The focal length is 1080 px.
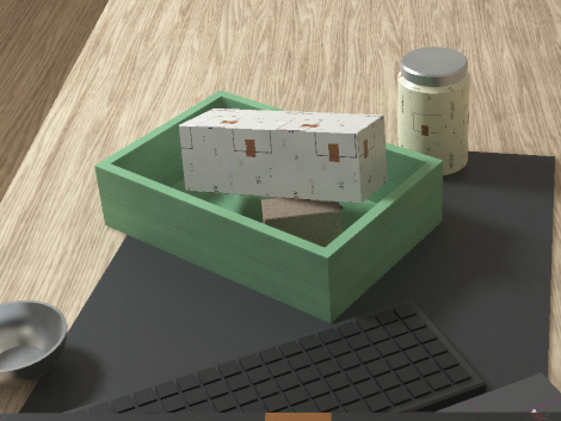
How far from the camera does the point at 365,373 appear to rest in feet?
3.037

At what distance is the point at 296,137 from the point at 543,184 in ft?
1.003

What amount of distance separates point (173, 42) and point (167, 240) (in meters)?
0.531

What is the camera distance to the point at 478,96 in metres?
1.371

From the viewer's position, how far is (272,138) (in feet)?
3.504

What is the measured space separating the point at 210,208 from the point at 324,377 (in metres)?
0.216

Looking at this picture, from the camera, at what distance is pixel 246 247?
1037mm

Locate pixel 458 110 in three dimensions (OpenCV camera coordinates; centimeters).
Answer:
(19.3, -10.8, 116.4)

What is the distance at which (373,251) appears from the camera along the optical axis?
3.394 feet

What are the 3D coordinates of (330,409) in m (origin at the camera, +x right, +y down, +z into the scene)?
(0.041, 0.163, 0.895)

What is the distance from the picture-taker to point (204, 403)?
90.9 centimetres

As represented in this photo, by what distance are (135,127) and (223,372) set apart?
0.503 metres

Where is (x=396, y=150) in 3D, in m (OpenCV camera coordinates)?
(0.121, -0.062, 1.118)

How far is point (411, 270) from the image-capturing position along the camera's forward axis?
1071 millimetres

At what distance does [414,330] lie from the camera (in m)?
0.972

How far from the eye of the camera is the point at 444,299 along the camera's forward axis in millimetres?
1028

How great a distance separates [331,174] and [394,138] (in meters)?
0.261

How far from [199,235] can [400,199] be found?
20.1 centimetres
